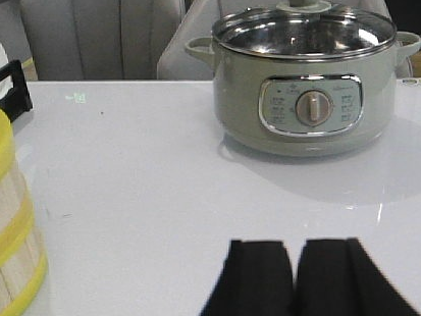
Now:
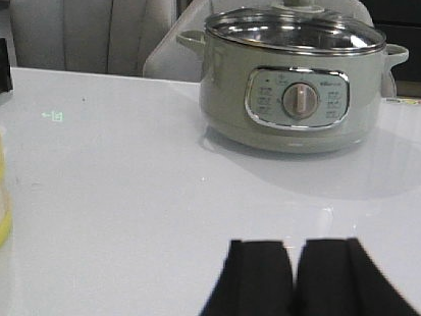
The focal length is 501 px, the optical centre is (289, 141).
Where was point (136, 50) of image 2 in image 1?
[148, 42]
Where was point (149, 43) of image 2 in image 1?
[160, 33]
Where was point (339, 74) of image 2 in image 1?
[351, 77]
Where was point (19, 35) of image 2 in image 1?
[33, 35]
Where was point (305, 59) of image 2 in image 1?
[315, 66]
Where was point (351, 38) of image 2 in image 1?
[361, 34]
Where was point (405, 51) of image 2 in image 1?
[417, 40]
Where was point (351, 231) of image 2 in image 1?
[373, 241]
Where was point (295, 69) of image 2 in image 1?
[306, 78]
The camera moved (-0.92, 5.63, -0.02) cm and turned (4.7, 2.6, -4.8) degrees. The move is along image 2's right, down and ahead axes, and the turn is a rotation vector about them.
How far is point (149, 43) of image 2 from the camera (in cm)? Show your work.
Same point in image 1: (160, 33)
Lens distortion: small
With the camera's turn undone = (160, 33) rotated by (-4.7, -2.6, 4.8) degrees = (145, 63)
Disparity in y = 63 - 43 = 20 px
Pixels from centre = 63 - 141 = -78 px
Depth = (focal length · move down - pixels from centre · move ahead) / disparity = (501 · 5.63 - (-78) · (-0.02)) / 20 = (2820.63 - 1.56) / 20 = 2819.07 / 20 = 141.0 cm
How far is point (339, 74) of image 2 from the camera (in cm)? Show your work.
Same point in image 1: (351, 77)
Lens distortion: small
With the camera's turn undone = (351, 77) rotated by (-4.7, -2.6, 4.8) degrees = (331, 123)
Disparity in y = 123 - 74 = 49 px
Pixels from centre = 123 - 141 = -18 px
Depth = (focal length · move down - pixels from centre · move ahead) / disparity = (501 · 5.63 - (-18) · (-0.02)) / 49 = (2820.63 - 0.36) / 49 = 2820.27 / 49 = 57.6 cm
